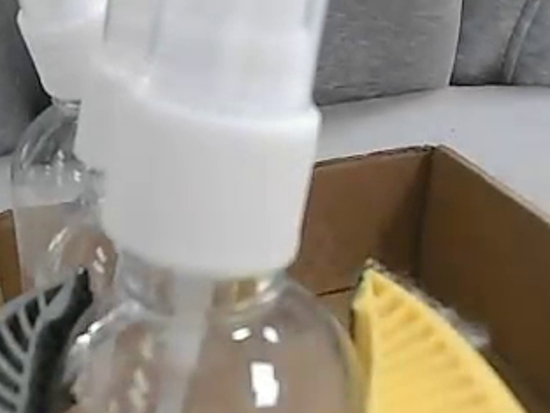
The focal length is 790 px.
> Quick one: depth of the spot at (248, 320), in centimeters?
Approx. 9.6 cm
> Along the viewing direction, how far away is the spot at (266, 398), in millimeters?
Approx. 94 mm
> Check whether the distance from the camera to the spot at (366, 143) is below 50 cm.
Yes
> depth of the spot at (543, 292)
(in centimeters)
Approx. 23.8 cm
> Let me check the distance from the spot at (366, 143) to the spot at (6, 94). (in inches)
Approx. 6.5 in
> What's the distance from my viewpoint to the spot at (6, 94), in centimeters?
Approx. 32.8 cm
